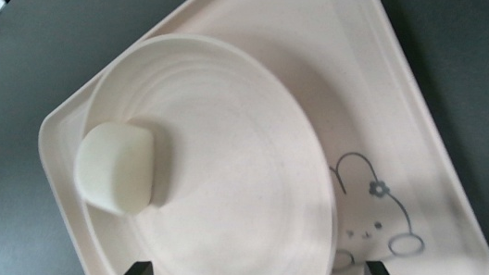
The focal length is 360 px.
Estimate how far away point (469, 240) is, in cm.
17.3
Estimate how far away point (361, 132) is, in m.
0.189
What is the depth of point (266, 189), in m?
0.219
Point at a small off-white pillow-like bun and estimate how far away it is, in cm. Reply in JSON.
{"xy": [113, 173], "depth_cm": 23.4}
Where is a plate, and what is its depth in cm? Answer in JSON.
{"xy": [237, 227], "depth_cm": 23.2}
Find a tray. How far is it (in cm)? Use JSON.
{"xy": [296, 3], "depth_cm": 19.5}
